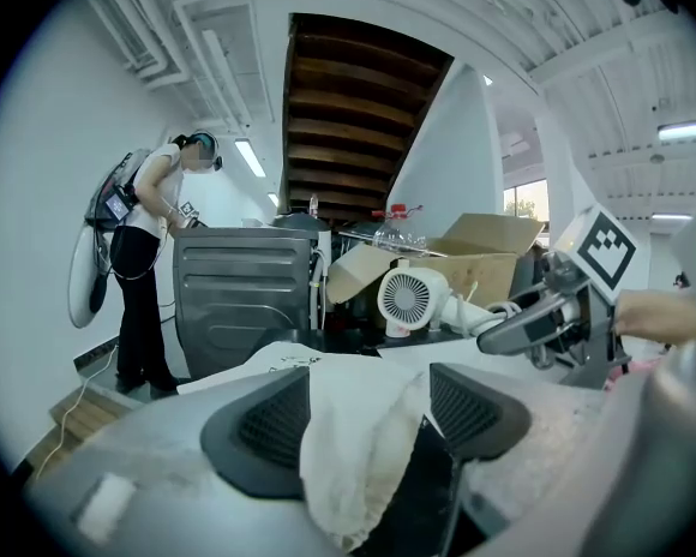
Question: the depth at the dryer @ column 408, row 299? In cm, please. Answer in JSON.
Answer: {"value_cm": 20.3}

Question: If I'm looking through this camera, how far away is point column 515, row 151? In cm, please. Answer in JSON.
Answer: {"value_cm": 233.7}

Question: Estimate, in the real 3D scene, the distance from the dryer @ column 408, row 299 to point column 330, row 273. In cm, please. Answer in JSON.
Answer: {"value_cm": 60.3}

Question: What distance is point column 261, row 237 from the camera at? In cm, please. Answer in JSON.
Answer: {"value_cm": 56.6}

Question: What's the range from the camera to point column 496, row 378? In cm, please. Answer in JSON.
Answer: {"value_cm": 5.1}

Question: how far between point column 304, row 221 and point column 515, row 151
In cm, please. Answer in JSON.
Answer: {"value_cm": 446.7}

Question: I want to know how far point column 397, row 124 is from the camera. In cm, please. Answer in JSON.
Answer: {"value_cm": 132.1}

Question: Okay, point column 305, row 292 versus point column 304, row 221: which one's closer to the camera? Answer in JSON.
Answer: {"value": "point column 305, row 292"}

